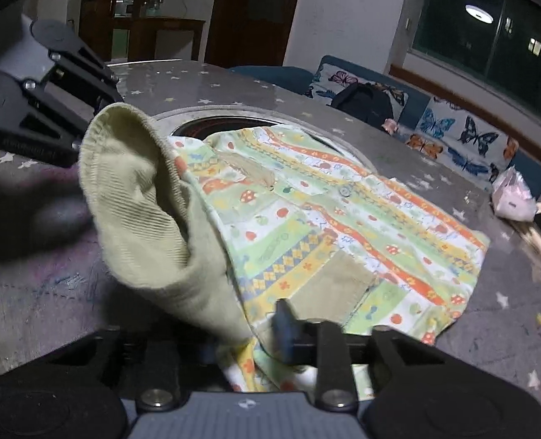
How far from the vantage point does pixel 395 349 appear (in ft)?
0.244

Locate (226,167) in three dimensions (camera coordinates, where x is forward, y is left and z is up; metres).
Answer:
(0.279, 0.040, 0.048)

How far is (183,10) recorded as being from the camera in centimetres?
248.9

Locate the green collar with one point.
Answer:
(147, 212)

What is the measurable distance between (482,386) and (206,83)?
68.1 cm

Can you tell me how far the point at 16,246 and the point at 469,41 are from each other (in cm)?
296.9

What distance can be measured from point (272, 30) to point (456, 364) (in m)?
2.846

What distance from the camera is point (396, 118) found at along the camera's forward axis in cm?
173.1

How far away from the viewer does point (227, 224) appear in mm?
213

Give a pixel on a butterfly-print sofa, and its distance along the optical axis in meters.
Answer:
[454, 133], 1.511 meters

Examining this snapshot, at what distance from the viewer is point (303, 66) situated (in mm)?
2137

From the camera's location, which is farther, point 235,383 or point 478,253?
point 478,253

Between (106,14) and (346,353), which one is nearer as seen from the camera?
(346,353)

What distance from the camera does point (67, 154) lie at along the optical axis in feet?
0.471

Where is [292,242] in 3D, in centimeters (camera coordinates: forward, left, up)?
(21.3, -1.5, -1.6)

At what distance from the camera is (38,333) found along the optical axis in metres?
0.126

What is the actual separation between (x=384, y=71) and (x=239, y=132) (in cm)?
193.7

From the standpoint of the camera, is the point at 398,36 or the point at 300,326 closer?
the point at 300,326

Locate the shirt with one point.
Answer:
(330, 228)

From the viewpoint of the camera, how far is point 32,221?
0.621 feet
